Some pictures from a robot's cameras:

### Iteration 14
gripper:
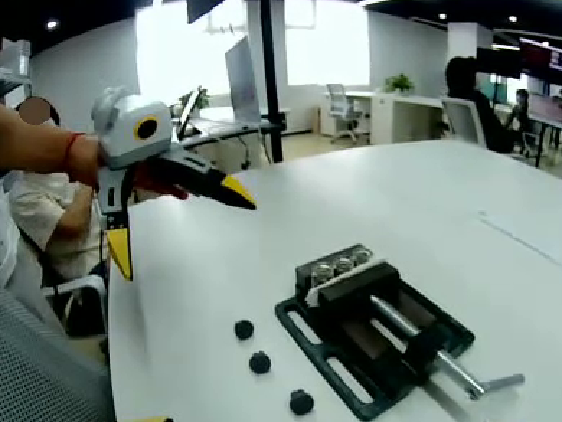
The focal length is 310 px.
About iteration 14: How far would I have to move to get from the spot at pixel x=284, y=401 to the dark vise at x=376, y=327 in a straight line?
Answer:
approx. 0.10 meters
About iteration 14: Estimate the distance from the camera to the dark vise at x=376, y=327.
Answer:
approx. 0.24 meters

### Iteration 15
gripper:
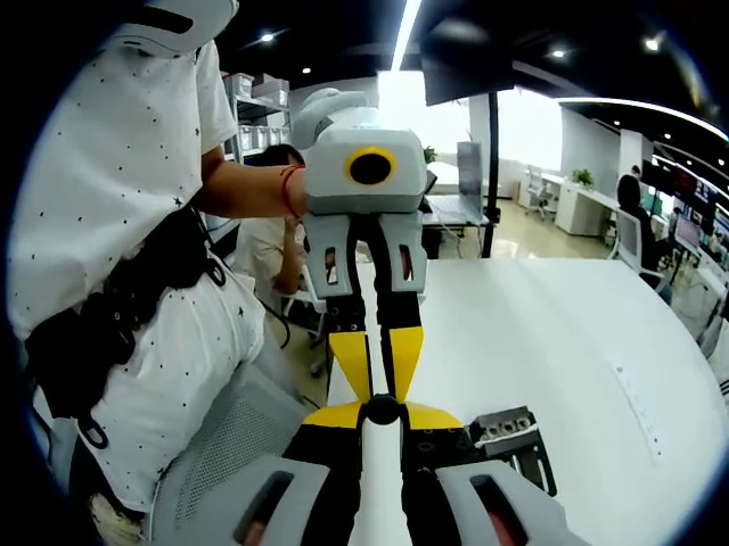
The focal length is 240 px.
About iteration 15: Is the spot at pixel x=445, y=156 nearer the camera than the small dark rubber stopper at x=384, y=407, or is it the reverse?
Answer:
the small dark rubber stopper at x=384, y=407
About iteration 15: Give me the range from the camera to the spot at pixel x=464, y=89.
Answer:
approx. 0.51 meters

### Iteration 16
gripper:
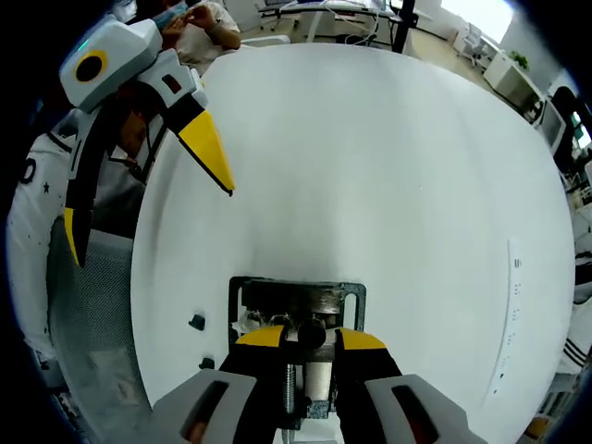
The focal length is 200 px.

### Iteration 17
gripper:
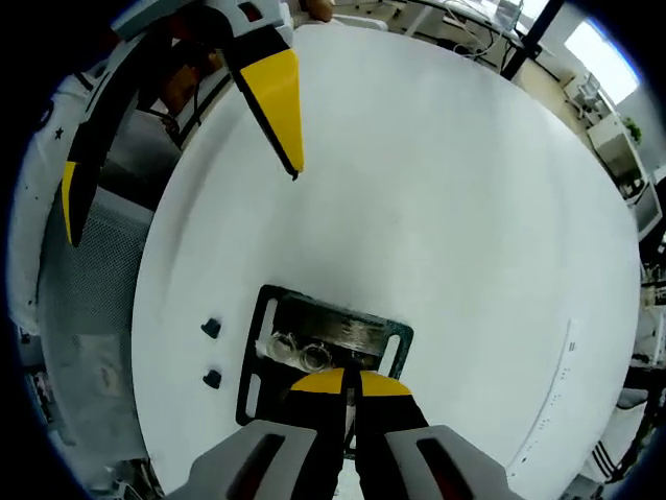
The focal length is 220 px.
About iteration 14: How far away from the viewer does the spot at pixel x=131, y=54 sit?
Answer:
approx. 3.03 meters
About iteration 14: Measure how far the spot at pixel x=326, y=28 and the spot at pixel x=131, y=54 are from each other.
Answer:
approx. 2.53 meters

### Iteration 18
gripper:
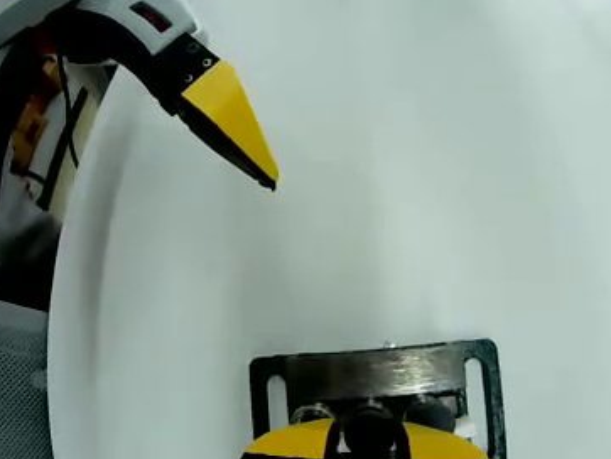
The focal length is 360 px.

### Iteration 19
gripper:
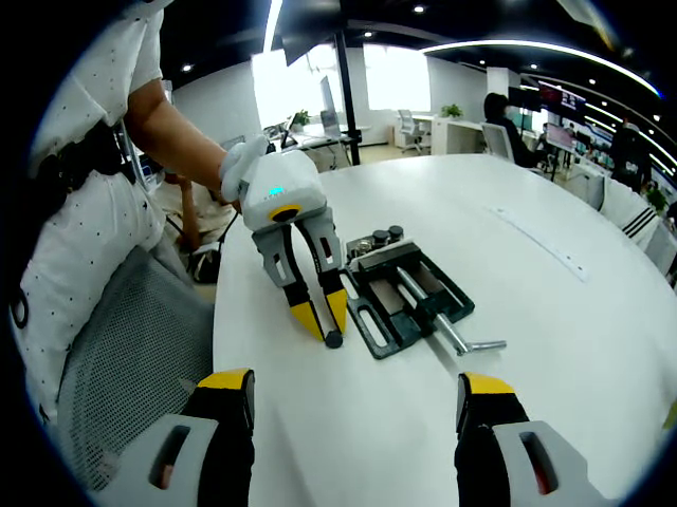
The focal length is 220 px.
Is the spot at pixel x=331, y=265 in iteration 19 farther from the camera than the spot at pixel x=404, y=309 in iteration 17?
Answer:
yes
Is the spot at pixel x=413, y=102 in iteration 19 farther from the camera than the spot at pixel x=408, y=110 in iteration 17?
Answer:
yes
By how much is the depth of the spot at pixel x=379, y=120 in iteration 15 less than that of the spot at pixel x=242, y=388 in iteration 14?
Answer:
0.10 meters
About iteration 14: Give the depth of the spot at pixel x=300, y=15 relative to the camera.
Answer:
approx. 3.59 meters
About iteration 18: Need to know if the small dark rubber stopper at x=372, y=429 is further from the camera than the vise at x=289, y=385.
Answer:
no
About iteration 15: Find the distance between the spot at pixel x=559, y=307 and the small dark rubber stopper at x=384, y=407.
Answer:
approx. 0.59 meters
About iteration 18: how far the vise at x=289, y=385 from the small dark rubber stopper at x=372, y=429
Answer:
approx. 0.05 meters
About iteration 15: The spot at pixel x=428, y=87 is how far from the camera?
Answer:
approx. 0.72 meters
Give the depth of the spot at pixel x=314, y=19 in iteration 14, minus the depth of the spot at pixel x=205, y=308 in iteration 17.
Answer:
3.48 meters
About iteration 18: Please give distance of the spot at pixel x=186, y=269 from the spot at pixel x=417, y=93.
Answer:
approx. 0.21 meters
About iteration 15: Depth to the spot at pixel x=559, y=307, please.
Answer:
approx. 0.47 meters
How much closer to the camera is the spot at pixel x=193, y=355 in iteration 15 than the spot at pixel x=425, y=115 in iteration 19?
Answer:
3.32 meters
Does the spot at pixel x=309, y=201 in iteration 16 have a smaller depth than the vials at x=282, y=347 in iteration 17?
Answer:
no
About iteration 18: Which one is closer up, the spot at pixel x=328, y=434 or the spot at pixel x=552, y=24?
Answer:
the spot at pixel x=328, y=434
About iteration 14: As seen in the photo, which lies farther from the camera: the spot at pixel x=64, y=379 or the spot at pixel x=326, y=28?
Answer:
the spot at pixel x=326, y=28
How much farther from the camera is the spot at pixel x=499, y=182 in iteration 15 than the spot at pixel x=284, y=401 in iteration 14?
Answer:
3.14 meters
